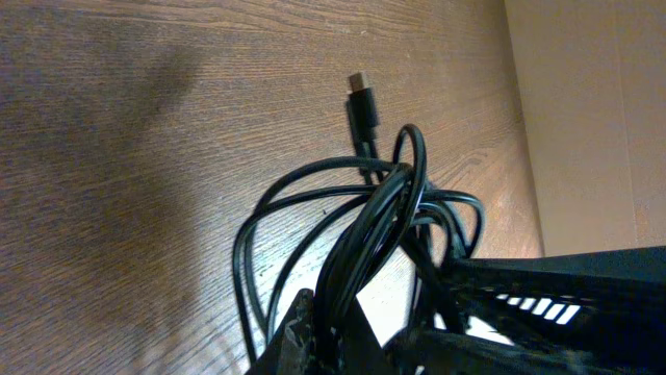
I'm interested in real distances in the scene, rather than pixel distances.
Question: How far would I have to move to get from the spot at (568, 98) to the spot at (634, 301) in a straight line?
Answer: ~75.3 cm.

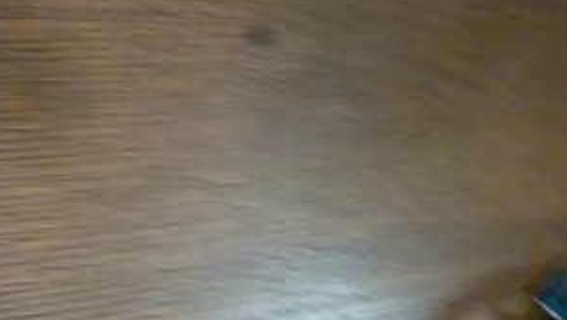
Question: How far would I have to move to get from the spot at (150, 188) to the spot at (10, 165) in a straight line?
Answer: ~2.7 cm.

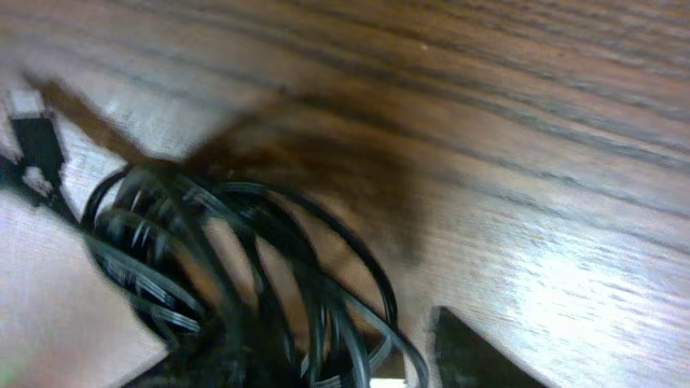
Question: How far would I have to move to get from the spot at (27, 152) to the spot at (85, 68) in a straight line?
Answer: ~3.9 cm.

